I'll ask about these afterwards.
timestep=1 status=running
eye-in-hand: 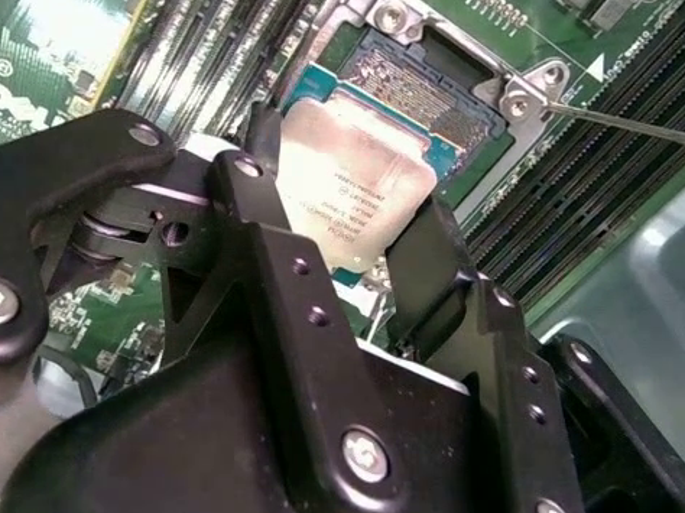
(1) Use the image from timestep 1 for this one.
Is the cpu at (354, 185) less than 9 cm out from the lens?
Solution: No
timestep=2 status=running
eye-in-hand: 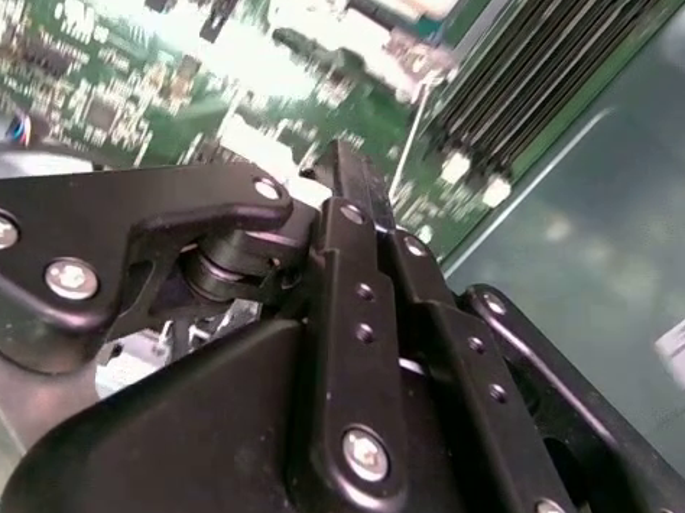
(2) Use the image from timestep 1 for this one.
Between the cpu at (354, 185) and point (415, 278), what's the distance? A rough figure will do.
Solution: Approx. 3 cm
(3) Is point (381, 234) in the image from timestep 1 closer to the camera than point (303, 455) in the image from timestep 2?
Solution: No
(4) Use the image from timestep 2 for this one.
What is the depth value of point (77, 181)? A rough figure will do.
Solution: Approx. 8 cm
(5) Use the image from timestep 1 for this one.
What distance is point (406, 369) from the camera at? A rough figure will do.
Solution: Approx. 9 cm
